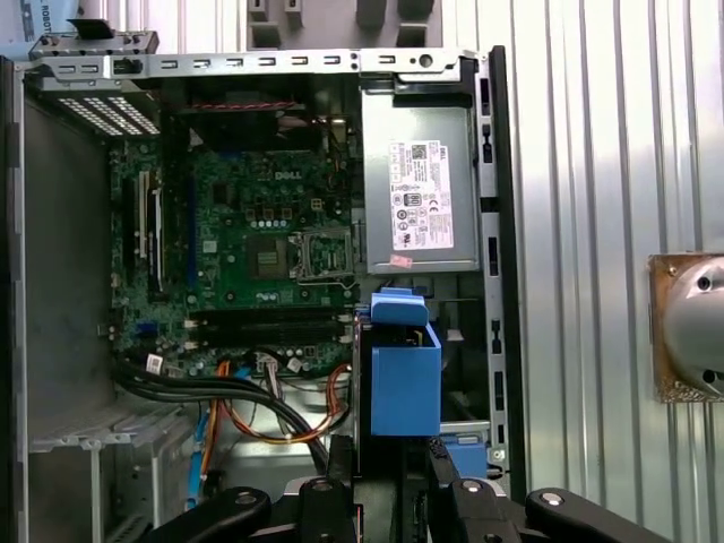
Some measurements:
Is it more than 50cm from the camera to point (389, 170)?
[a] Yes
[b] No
b
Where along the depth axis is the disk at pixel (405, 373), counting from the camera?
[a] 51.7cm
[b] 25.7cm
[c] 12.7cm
c
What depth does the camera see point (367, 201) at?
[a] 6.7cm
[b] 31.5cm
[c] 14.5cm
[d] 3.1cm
b
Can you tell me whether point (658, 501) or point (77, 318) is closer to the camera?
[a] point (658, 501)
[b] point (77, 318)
b
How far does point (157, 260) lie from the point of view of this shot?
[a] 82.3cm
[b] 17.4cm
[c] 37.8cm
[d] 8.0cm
c
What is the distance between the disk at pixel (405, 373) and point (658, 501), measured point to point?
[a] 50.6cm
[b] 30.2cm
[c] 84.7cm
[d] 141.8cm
a
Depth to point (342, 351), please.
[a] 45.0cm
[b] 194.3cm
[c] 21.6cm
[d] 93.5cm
a
